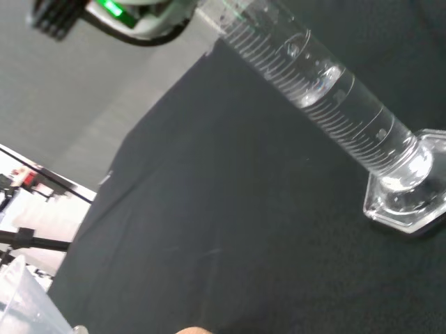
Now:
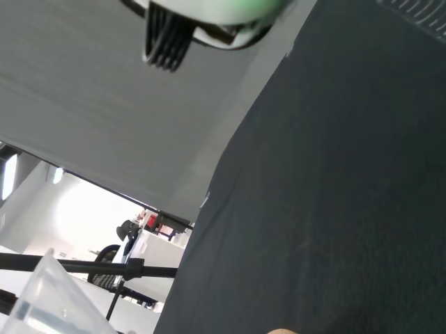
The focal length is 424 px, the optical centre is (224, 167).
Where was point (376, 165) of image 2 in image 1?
[280, 198]
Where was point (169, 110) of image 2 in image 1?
[71, 69]
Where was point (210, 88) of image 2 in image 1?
[119, 56]
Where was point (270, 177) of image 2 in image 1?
[182, 176]
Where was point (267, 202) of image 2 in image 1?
[179, 201]
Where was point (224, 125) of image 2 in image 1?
[128, 96]
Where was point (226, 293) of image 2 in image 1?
[129, 280]
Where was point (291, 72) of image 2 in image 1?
[210, 75]
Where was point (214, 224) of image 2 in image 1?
[118, 207]
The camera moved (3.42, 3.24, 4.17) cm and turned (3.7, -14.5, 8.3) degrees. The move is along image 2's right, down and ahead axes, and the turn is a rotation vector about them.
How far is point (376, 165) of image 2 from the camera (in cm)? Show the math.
In image 1: (280, 198)
Lens distortion: small
With the camera's turn undone = (280, 198) rotated by (-3.7, 14.5, -8.3) degrees = (402, 212)
Parallax in y = 212 − 165 = 47 px
Pixels from centre = 212 − 167 = 45 px
Depth = (focal length × move down − pixels from centre × move ahead) / parallax = (424 × 3.24 − 45 × 4.17) / 47 = (1373.76 − 187.65) / 47 = 1186.11 / 47 = 25.2 cm
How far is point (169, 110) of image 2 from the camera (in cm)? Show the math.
In image 1: (71, 69)
Lens distortion: small
With the camera's turn undone = (71, 69) rotated by (-3.7, 14.5, -8.3) degrees = (176, 116)
Parallax in x = 176 − 169 = 7 px, too small to triangulate
Depth ≈ 209.5 cm
